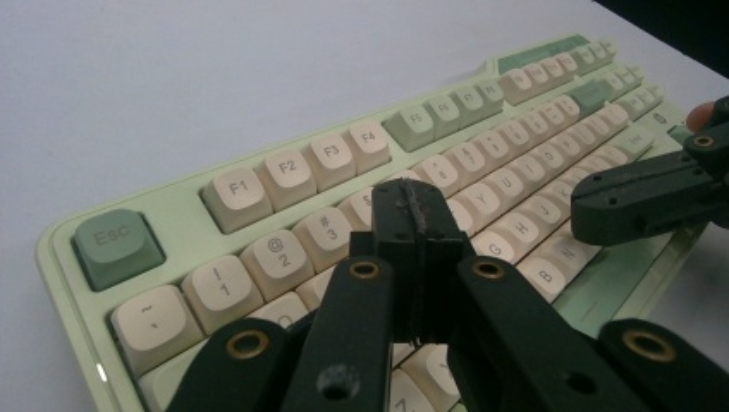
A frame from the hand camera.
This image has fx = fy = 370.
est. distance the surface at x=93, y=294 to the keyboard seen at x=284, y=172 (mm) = 65
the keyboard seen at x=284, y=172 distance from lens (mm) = 129
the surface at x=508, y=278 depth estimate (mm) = 68
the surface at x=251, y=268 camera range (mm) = 112
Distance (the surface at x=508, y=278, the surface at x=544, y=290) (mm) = 78
